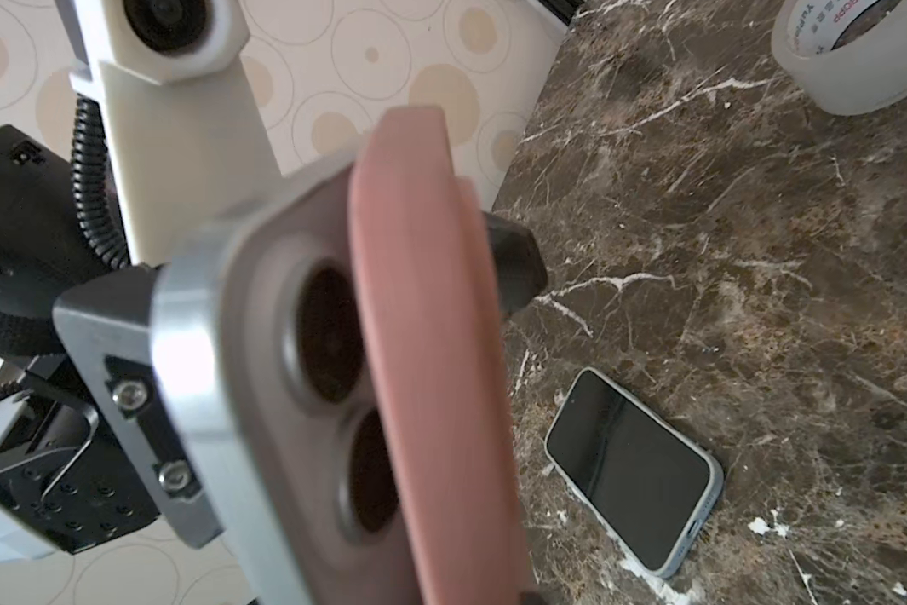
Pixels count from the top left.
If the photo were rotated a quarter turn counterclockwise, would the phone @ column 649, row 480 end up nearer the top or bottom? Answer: Top
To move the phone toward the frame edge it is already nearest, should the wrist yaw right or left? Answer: Left
